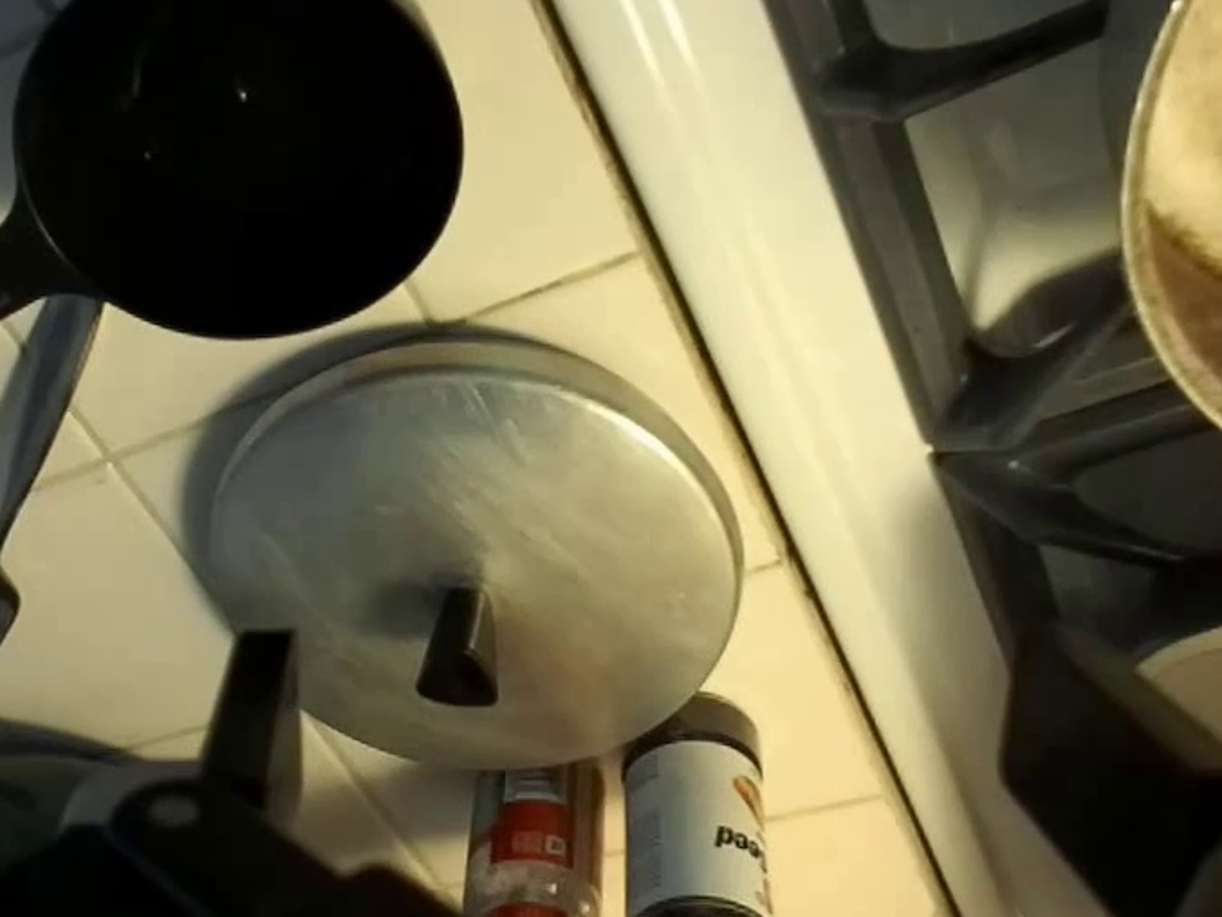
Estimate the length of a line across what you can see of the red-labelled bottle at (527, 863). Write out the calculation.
True span ~ 4.3 cm
Endpoints: (467, 859), (602, 870)
Apparent span = sqrt((602 - 467)**2 + (870 - 859)**2) = 135 px
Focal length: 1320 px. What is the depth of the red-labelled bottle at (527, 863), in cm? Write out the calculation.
Depth = focal length * true span / apparent span = 1320 * 4.3 / 135 = 42.0 cm
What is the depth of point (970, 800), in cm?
46.5
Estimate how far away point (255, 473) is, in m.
0.372
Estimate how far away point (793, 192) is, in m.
0.330
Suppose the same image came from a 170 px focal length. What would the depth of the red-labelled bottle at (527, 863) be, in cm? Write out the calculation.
Depth = focal length * true span / apparent span = 170 * 4.3 / 135 = 5.4 cm
